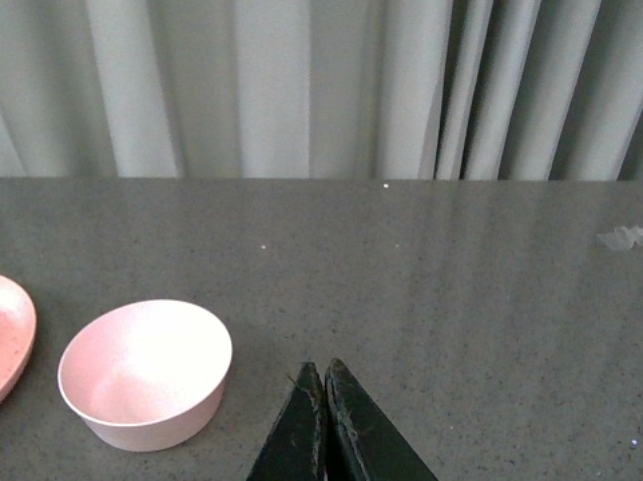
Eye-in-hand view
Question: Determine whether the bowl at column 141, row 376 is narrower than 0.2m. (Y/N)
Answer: Y.

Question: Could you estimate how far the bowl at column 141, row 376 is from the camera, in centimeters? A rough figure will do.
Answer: 42cm.

